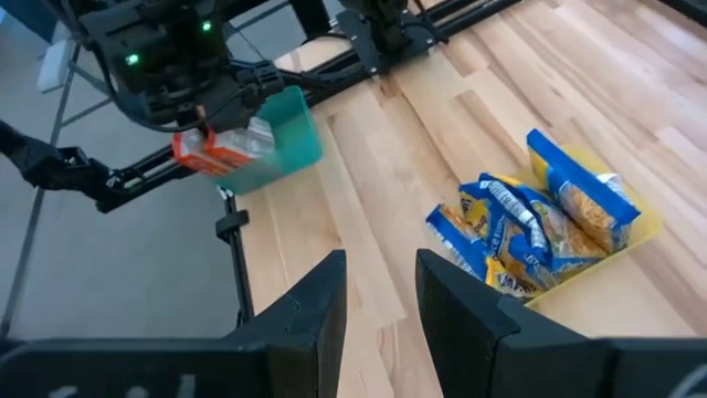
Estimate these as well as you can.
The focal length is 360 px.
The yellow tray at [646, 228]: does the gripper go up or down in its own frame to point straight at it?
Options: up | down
down
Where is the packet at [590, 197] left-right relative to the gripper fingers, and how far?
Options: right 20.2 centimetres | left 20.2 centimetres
right 20.2 centimetres
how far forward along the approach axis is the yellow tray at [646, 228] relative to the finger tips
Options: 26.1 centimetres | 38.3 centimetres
26.1 centimetres
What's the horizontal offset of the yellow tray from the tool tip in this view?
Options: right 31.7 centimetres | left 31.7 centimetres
right 31.7 centimetres
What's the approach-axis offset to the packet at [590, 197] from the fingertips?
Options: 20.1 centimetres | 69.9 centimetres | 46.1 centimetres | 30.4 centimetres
20.1 centimetres
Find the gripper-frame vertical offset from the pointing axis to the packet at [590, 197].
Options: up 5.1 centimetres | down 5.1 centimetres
down 5.1 centimetres
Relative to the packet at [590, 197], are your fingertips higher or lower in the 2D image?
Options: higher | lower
lower
